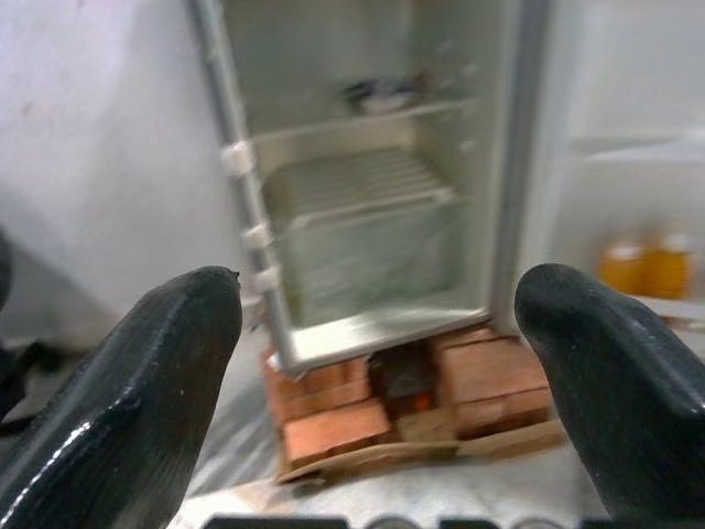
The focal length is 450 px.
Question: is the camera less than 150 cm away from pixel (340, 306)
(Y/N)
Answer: Y.

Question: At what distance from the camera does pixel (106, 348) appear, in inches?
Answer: 2.6 in.

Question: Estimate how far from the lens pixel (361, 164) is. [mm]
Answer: 939 mm.

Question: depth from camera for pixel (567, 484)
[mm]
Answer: 842 mm.

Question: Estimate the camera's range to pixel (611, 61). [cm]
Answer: 55.9 cm.

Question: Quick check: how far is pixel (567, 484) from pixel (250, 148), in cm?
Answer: 82.0 cm.

